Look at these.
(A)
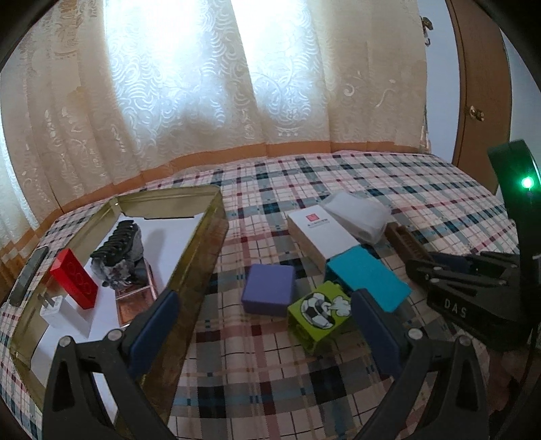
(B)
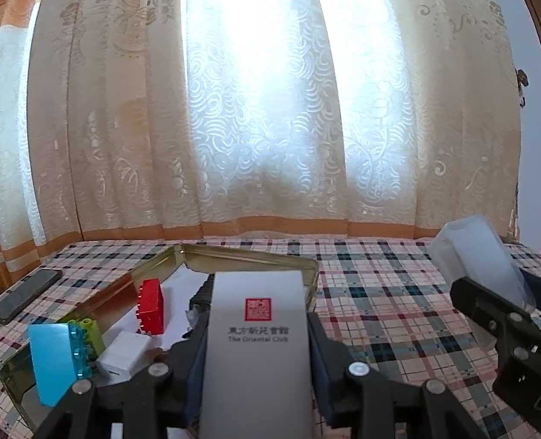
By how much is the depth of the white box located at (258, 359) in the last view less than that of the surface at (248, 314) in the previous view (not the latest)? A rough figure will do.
71 mm
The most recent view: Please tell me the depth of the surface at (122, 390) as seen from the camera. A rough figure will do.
62 mm
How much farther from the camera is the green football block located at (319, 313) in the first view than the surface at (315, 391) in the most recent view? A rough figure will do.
41 mm
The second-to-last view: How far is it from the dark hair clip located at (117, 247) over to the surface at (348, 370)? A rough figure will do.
201 mm
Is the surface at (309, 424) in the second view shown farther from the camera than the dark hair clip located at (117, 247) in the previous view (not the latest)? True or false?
false
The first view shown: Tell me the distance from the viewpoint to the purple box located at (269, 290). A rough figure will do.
153 mm
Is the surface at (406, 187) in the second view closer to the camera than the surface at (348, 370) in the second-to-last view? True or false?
false
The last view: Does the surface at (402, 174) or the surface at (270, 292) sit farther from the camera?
the surface at (402, 174)
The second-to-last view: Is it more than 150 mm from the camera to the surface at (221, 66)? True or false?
true
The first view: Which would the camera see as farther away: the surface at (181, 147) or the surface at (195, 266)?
the surface at (181, 147)
